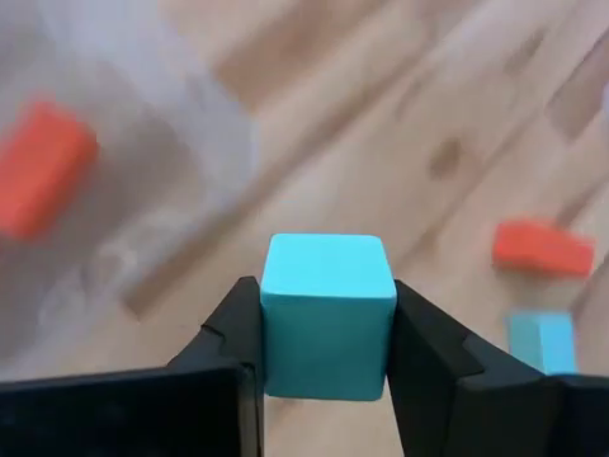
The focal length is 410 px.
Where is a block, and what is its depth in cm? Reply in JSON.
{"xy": [329, 284], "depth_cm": 9.0}
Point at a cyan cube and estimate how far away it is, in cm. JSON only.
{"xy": [541, 330], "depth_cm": 27.8}
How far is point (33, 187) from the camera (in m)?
0.189
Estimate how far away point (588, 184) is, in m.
0.336
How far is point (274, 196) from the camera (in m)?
0.261
